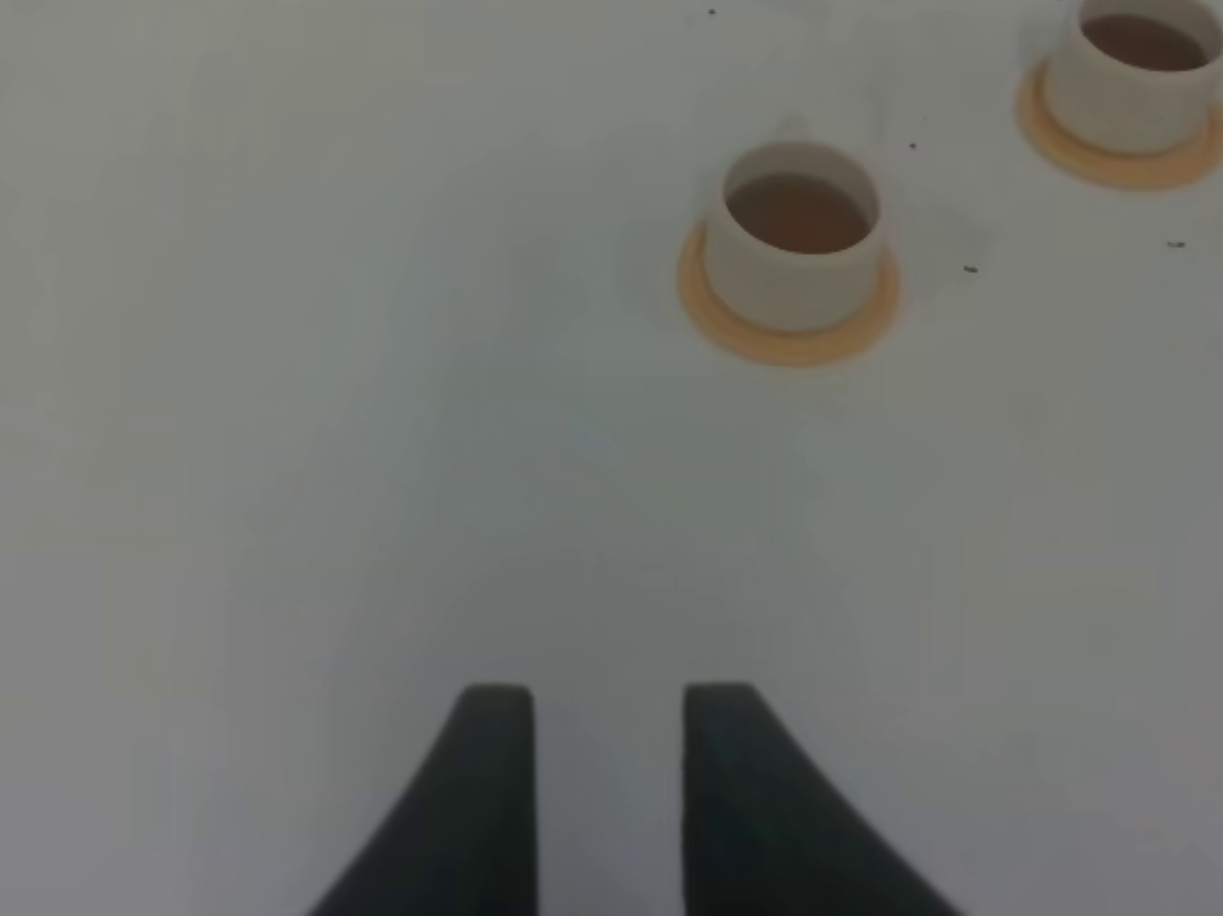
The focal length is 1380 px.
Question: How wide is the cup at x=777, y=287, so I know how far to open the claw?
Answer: 47mm

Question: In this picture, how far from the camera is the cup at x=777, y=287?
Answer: 376mm

